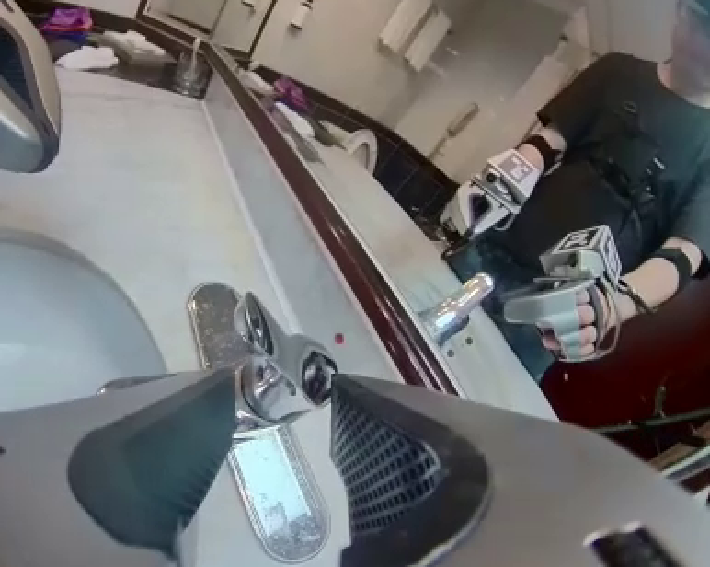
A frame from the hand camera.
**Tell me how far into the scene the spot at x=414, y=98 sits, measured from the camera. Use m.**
1.568

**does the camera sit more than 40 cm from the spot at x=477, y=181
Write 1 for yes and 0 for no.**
1

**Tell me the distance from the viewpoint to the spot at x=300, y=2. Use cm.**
82.7

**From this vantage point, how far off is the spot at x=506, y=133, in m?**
1.447

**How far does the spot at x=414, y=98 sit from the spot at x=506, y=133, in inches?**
23.7

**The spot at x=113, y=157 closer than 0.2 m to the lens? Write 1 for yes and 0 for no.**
0

